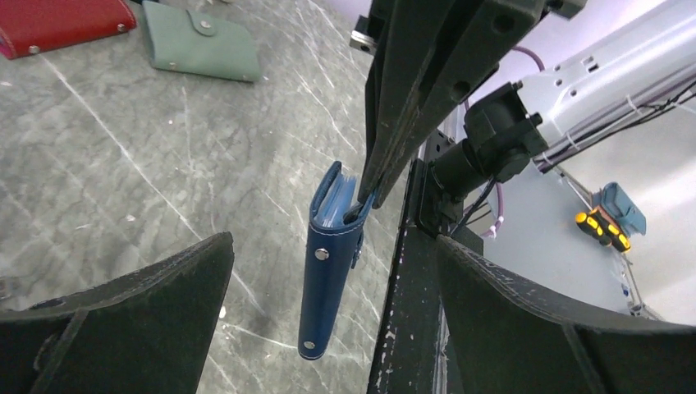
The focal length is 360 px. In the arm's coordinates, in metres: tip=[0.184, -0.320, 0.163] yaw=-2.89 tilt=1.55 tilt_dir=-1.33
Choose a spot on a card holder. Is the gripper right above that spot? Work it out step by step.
Card holder: at (334, 242)
Going straight down, the gripper lands at: (231, 333)
Offset right in the picture ≈ 0.009 m
Offset up in the picture ≈ 0.010 m
Picture right, in the arm's axes = (cos(yaw), sin(yaw)) = (cos(-2.89), sin(-2.89)) = (-0.969, -0.249)
Picture up, in the arm's axes = (-sin(yaw), cos(yaw)) = (0.249, -0.969)
Move = offset right · picture right + offset up · picture up = 0.009 · (-0.969, -0.249) + 0.010 · (0.249, -0.969) = (-0.006, -0.012) m
Goal = tip + move = (0.184, -0.320) + (-0.006, -0.012) = (0.178, -0.332) m
Distance to move = √((-0.006)² + (-0.012)²) = 0.013 m
Lined up (within 0.02 m)? 0.013 < 0.02, so yes
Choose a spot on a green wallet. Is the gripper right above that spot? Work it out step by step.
Green wallet: at (199, 44)
Going straight down, the gripper lands at: (231, 333)
Offset right in the picture ≈ -0.096 m
Offset up in the picture ≈ 0.256 m
Picture right, in the arm's axes = (cos(yaw), sin(yaw)) = (cos(-2.89), sin(-2.89)) = (-0.969, -0.249)
Picture up, in the arm's axes = (-sin(yaw), cos(yaw)) = (0.249, -0.969)
Move = offset right · picture right + offset up · picture up = -0.096 · (-0.969, -0.249) + 0.256 · (0.249, -0.969) = (0.157, -0.224) m
Goal = tip + move = (0.184, -0.320) + (0.157, -0.224) = (0.341, -0.544) m
Distance to move = √(0.157² + (-0.224)²) = 0.274 m
Lined up (within 0.02 m)? 0.274 ≥ 0.02, so no
